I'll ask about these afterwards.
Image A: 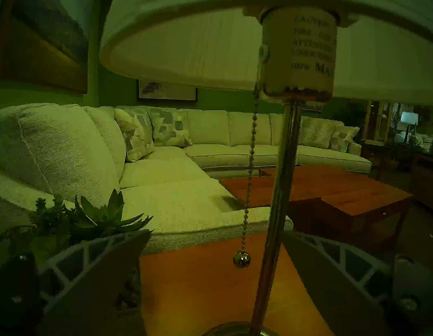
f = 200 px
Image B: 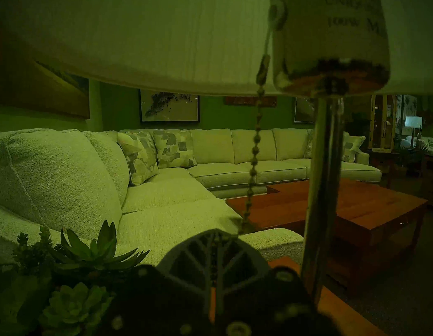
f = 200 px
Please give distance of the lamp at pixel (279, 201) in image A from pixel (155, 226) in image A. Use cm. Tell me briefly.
About 40.5 cm, straight-line.
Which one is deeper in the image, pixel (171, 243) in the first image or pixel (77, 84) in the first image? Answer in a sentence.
Pixel (77, 84) in the first image lies farther out.
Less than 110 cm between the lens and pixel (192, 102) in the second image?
Nope
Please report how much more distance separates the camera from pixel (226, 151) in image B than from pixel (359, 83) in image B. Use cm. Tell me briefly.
Roughly 235.8 cm farther from the camera.
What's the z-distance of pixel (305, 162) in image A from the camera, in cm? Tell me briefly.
Somewhere near 228.2 cm.
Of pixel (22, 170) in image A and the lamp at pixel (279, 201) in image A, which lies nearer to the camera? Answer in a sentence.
The lamp at pixel (279, 201) in image A is in front.
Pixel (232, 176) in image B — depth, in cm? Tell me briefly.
Approximately 197.9 cm.
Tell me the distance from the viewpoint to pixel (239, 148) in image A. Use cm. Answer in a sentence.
Its depth is about 239.7 cm.
